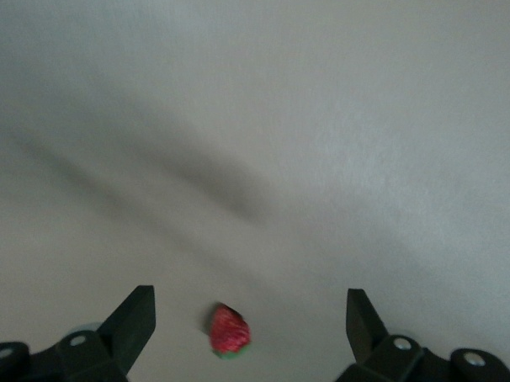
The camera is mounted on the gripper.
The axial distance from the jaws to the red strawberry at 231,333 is 7.2 centimetres.
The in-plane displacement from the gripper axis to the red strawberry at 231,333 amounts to 2.0 centimetres to the left and 5.6 centimetres down.
